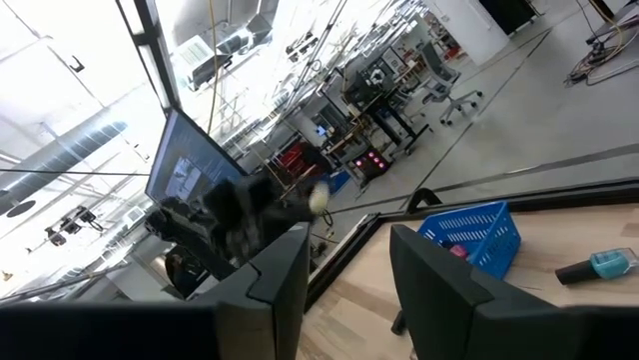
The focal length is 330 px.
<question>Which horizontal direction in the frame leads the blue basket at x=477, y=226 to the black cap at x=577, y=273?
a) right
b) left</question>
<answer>a</answer>
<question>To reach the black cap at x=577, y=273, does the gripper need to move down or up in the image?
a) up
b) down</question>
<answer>b</answer>
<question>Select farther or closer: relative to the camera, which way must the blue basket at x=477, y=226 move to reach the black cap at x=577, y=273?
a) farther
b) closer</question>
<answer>b</answer>
